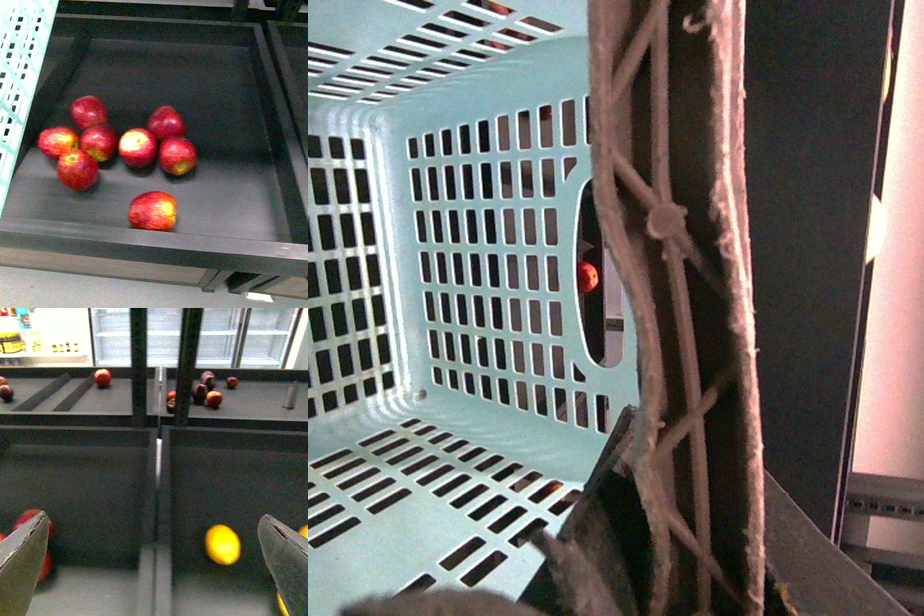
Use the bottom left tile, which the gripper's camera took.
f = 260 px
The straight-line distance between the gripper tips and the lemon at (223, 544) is 439 millimeters.
